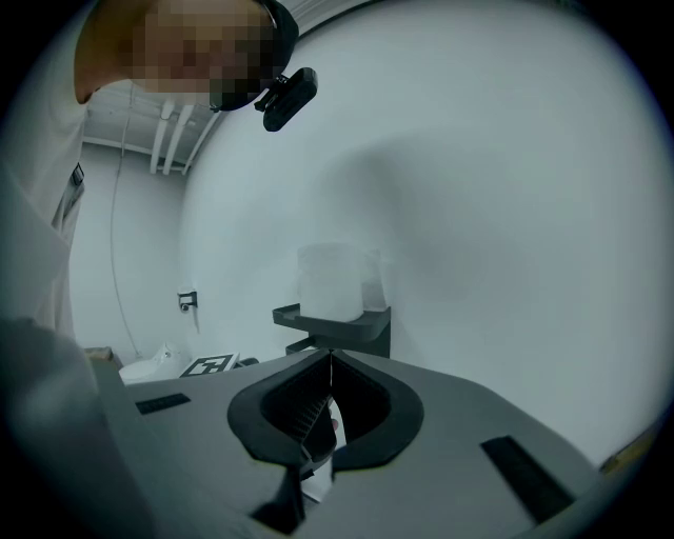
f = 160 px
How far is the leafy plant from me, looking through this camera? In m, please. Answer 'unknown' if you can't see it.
unknown
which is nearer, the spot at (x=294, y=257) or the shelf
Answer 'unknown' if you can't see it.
the shelf
